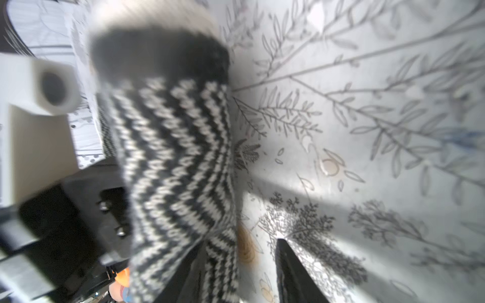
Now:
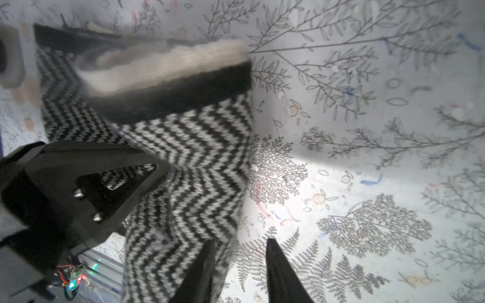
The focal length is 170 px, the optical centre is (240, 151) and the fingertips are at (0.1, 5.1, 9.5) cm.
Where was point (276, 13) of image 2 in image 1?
[288, 18]
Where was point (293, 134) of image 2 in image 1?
[334, 205]
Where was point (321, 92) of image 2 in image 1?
[383, 139]
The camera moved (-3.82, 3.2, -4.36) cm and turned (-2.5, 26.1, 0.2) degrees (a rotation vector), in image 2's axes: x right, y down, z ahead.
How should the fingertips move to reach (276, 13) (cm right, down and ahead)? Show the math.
In image 1: (288, 18)
Lens distortion: small
Corrected for the turn = (288, 18) rotated by (2.5, -26.1, -0.2) degrees = (209, 9)
Shift in x = 209 - 276 = -67 px
Pixels from centre = 209 - 240 = -31 px
Depth = (focal length × move right - pixels from centre × move ahead) / shift = (170 × (-3.82) - (-31) × (-4.36)) / (-67) = (-649.4 - 135.16) / (-67) = -784.56 / (-67) = 11.7 cm
Right of the camera ≈ 2.5 cm
Down from the camera ≈ -8.9 cm
Offset = (right, down, depth) - fingertips = (2.5, -8.9, 11.7) - (0.1, 5.1, 9.5) = (2.4, -14.0, 2.2) cm
Between the fingers? no
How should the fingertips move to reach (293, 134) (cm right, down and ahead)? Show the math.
In image 1: (334, 205)
Lens distortion: small
Corrected for the turn = (334, 205) rotated by (2.5, -26.1, -0.2) degrees = (248, 191)
Shift in y = 191 - 134 = 57 px
Pixels from centre = 191 - 151 = 40 px
Depth = (focal length × move down - pixels from centre × move ahead) / shift = (170 × 3.2 - 40 × (-4.36)) / 57 = (544 - (-174.4)) / 57 = 718.4 / 57 = 12.6 cm
Right of the camera = (x - centre x) × depth / focal length = (293 - 240) × 12.6 / 170 = 3.9 cm
Down from the camera = (y - centre y) × depth / focal length = (134 - 151) × 12.6 / 170 = -1.3 cm
Offset = (right, down, depth) - fingertips = (3.9, -1.3, 12.6) - (0.1, 5.1, 9.5) = (3.8, -6.4, 3.1) cm
Between the fingers? no
